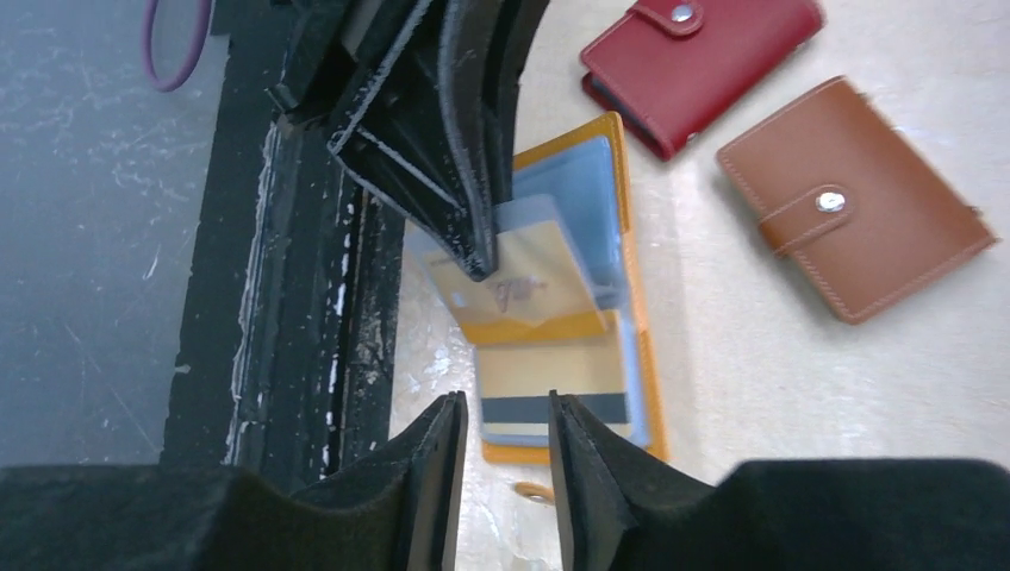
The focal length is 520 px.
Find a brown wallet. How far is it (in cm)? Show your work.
Pixel: (860, 211)
Endpoints: (790, 104), (915, 291)
Size in pixels = sqrt((915 - 790)^2 + (291 - 104)^2) = 225 px
Real size: about 10.3 cm
Depth = focal length * real size / size in pixels = 520 * 10.3 / 225 = 23.8 cm
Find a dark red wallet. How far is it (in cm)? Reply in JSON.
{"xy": [685, 52], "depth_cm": 26.7}
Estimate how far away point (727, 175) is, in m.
0.272
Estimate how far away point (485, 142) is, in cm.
19.3
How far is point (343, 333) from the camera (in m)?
0.309
